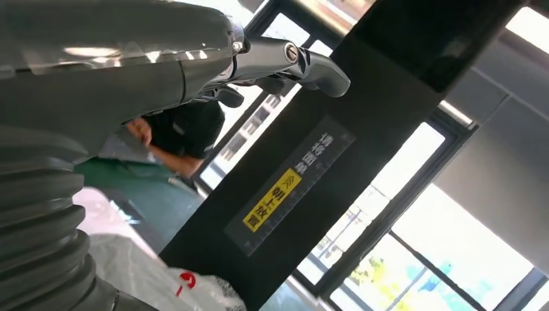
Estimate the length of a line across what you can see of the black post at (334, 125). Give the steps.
Physical size ≈ 13.8 cm
Edges: (298, 94), (382, 166)
Apparent size = sqrt((382 - 298)^2 + (166 - 94)^2) = 111 px
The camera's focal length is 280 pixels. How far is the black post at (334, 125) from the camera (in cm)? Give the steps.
Distance = focal length * physical size / apparent size = 280 * 13.8 / 111 = 34.8 cm
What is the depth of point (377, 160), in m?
0.338
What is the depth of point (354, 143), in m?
0.345
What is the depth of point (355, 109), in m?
0.353
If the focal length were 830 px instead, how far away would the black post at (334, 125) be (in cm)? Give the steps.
Distance = focal length * physical size / apparent size = 830 * 13.8 / 111 = 103.2 cm
